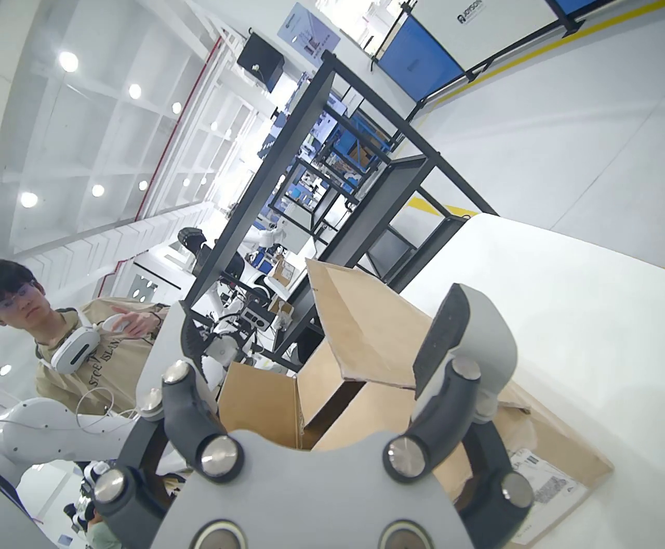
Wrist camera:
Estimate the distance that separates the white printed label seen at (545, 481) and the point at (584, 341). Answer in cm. Somewhere around 18.7 cm.
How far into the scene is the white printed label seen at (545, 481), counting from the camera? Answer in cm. That's 14.9 cm.
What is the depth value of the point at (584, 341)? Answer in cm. Depth: 25.6 cm.
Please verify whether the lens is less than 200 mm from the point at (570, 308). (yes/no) no
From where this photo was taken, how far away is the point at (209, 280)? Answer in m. I'd say 0.764 m.
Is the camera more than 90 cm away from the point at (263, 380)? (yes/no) no
